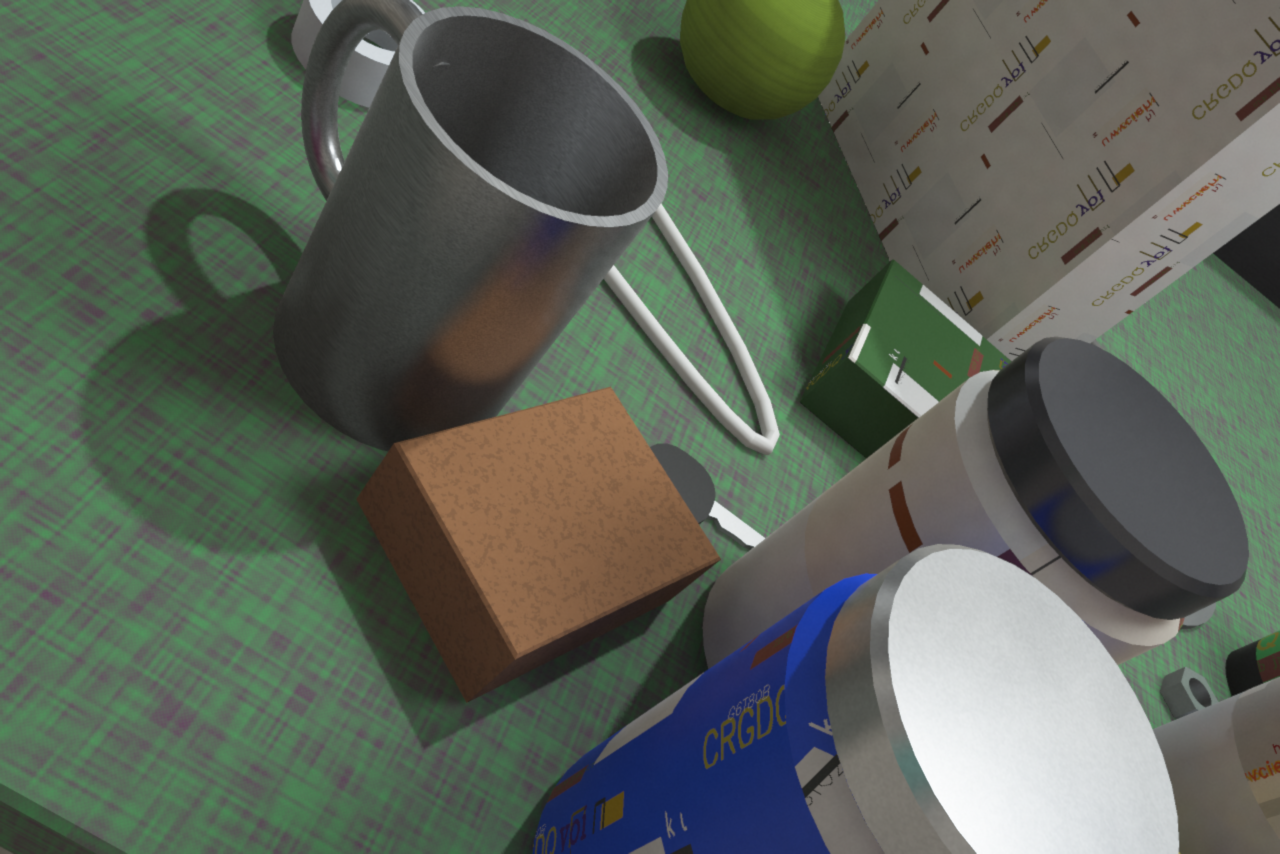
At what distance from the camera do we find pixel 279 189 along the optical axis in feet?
1.023

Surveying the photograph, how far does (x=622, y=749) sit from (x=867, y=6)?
608mm

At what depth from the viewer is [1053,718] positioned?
173mm

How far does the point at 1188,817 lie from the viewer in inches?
13.90

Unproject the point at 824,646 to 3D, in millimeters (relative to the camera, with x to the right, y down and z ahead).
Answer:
(32, 38, 176)

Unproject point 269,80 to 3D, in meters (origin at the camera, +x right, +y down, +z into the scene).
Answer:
(-0.121, -0.114, 0.336)

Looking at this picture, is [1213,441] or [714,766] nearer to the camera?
[714,766]

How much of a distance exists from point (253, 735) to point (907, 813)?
0.141 metres

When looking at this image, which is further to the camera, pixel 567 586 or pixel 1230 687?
pixel 1230 687

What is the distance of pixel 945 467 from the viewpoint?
229 mm

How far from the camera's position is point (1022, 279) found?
1.419 feet

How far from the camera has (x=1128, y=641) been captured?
220 mm

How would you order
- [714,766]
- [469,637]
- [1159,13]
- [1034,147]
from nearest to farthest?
[714,766] < [469,637] < [1159,13] < [1034,147]

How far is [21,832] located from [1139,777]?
20.8 cm

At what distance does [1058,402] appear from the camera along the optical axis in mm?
220

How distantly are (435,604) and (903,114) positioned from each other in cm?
36.9

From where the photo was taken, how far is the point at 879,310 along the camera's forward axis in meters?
0.404
